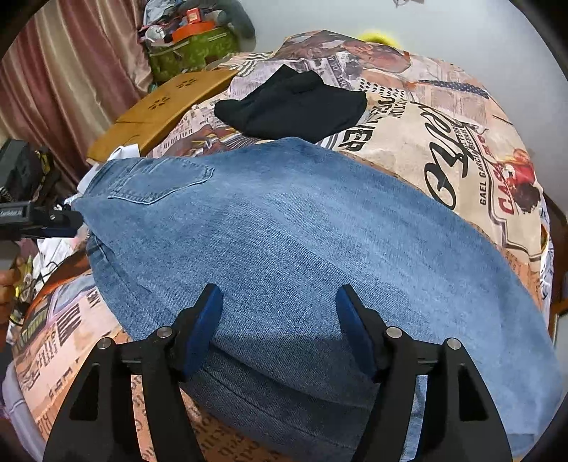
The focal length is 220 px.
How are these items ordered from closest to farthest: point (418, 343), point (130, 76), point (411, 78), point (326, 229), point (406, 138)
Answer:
point (418, 343) < point (326, 229) < point (406, 138) < point (411, 78) < point (130, 76)

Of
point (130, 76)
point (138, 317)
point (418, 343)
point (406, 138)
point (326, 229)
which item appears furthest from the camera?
point (130, 76)

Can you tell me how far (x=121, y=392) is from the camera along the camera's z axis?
0.05 m

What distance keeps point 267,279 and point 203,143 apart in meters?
0.31

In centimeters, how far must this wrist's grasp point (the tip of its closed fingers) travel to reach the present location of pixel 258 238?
3.8

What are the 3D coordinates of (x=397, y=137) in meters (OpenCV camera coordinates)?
(0.156, -0.128, 0.235)

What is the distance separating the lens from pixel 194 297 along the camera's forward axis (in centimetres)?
12.0

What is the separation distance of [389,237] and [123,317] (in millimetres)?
194

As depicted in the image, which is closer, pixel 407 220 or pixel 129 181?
pixel 407 220

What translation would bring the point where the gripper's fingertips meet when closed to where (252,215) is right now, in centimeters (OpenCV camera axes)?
(-1.8, -5.0, 2.3)

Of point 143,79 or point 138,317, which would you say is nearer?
point 138,317

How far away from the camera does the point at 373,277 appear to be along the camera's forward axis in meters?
0.12

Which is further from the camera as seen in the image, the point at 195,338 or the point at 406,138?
the point at 406,138

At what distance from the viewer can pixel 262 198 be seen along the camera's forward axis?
165 millimetres

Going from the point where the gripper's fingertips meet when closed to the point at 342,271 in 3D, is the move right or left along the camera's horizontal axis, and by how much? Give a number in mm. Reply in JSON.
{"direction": "right", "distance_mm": 37}

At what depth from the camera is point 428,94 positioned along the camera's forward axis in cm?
35.4

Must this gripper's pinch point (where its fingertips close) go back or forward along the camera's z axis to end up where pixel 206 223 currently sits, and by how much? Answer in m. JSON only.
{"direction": "forward", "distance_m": 0.025}

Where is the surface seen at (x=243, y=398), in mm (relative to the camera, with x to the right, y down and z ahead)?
(-17, 81, 87)

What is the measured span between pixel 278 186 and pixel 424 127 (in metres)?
0.25

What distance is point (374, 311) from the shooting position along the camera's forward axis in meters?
0.08

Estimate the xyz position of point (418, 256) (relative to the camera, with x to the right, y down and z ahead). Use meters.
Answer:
(0.104, 0.015, 0.138)

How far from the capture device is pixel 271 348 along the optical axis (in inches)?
3.95

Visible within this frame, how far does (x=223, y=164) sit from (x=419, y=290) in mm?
230

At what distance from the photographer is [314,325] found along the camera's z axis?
0.11 metres

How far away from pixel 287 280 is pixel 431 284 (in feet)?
0.34

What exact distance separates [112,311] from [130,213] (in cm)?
10.7

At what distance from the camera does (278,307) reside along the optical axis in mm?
114
